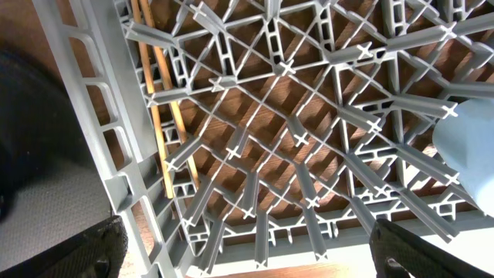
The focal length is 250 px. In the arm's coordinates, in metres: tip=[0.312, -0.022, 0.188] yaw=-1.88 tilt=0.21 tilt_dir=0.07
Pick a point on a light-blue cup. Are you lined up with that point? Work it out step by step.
Light-blue cup: at (471, 147)
Going straight down, the gripper lands at: (259, 130)
Gap right in the picture ≈ 0.168 m
Gap up in the picture ≈ 0.005 m, ignoring height (the point only appears below the landing spot because of the viewpoint)
Picture right, in the arm's axes = (cos(yaw), sin(yaw)) = (cos(-1.88), sin(-1.88)) = (-0.304, -0.953)
Picture up, in the arm's axes = (-sin(yaw), cos(yaw)) = (0.953, -0.304)
Move = gap right × picture right + gap up × picture up = 0.168 × (-0.304, -0.953) + 0.005 × (0.953, -0.304) = (-0.046, -0.162) m
New position = tip + move = (0.312, -0.022) + (-0.046, -0.162) = (0.266, -0.184) m
Length of the move = √((-0.046)² + (-0.162)²) = 0.168 m
Lined up (within 0.02 m)? 0.168 ≥ 0.02, so no
